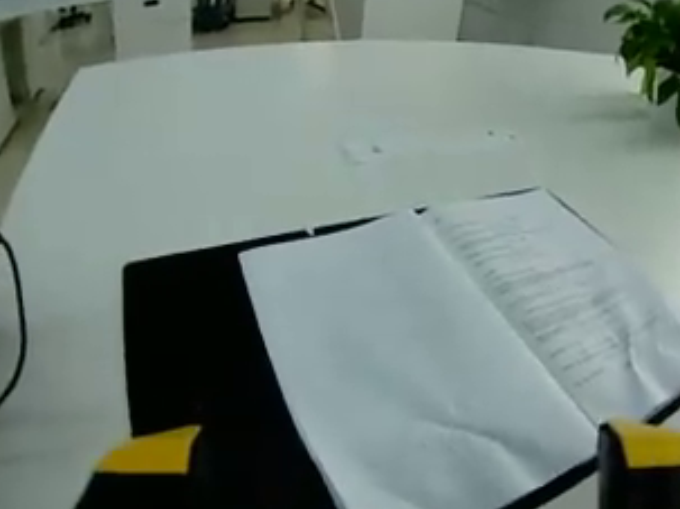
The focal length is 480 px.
Tell me the distance between the camera and the spot at pixel (x=533, y=43). I'd say 293.7 centimeters.
Distance between the spot at pixel (x=355, y=184) and the spot at pixel (x=564, y=308) please Around 27.3 centimeters, point to point.
In the actual world, the spot at pixel (x=533, y=43) is how far from the spot at pixel (x=678, y=339)? I'd say 323.0 centimeters.
